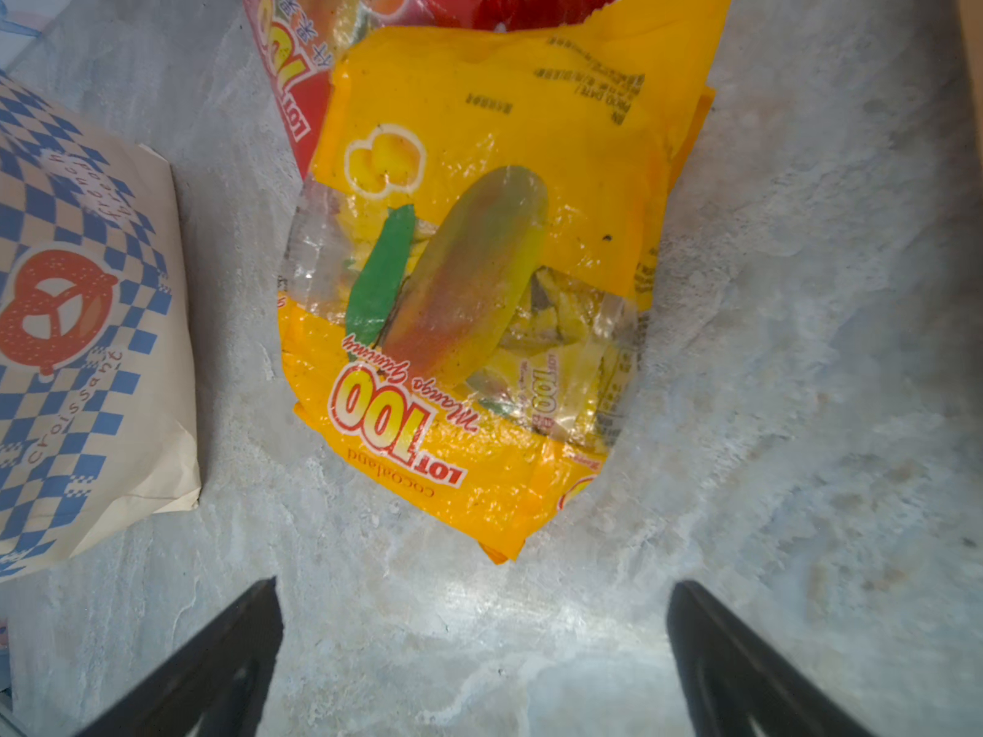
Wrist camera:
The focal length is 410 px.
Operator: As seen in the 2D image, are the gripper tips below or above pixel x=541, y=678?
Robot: Above
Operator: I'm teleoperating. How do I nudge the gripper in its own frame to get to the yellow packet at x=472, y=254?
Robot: Left 0.4 cm, up 5.8 cm, forward 7.6 cm
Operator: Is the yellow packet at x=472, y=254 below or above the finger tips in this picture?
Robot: Above
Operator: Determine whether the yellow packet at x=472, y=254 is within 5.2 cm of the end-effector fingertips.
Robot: No
